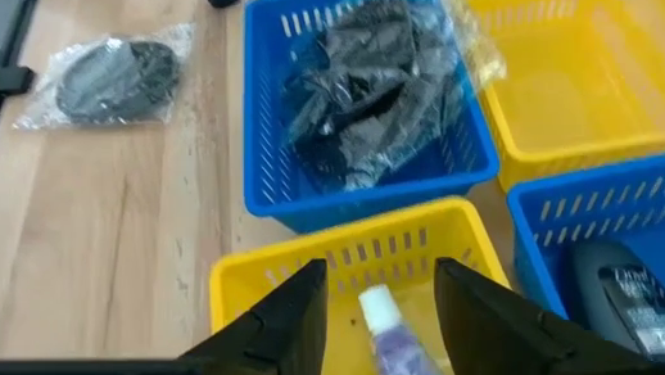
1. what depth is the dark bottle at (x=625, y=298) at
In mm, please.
The depth is 164mm.
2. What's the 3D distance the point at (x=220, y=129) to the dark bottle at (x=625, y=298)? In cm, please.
Estimated: 24.7cm.
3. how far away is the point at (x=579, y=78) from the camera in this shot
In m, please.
The point at (x=579, y=78) sits about 0.261m away.
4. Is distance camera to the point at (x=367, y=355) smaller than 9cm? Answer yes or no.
No.
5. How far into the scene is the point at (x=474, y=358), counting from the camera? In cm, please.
The depth is 8.0cm.
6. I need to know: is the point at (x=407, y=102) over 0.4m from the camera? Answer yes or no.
No.
